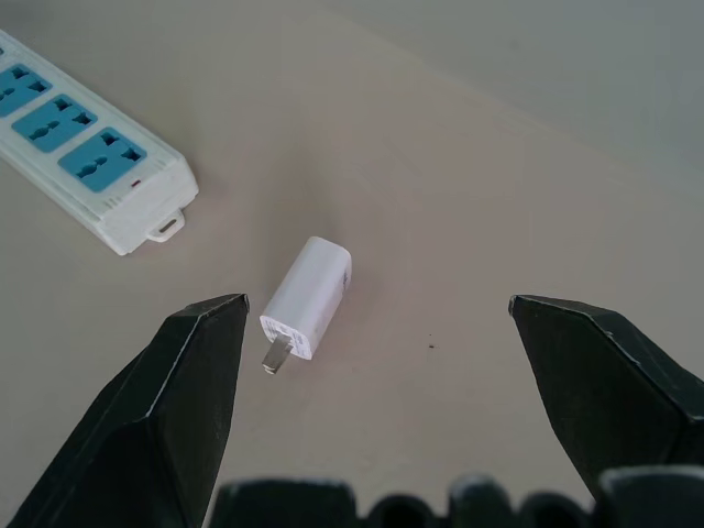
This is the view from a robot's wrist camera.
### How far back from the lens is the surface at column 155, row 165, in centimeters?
around 22.0 centimeters

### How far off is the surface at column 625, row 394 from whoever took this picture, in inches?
around 2.6 inches

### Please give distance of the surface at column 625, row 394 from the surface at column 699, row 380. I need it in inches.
around 0.4 inches

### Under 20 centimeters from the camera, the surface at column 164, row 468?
yes

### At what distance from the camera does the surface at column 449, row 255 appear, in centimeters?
around 23.5 centimeters

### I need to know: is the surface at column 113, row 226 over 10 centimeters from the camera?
yes

